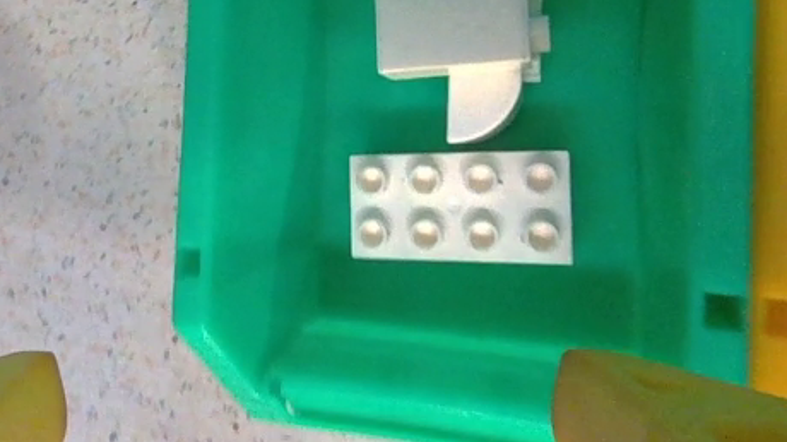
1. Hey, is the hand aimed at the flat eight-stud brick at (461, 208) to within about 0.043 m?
No.
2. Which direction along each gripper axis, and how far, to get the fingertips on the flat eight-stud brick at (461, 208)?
Right: 0.046 m, down: 0.032 m, forward: 0.097 m.
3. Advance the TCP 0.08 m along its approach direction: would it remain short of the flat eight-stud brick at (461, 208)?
Yes.
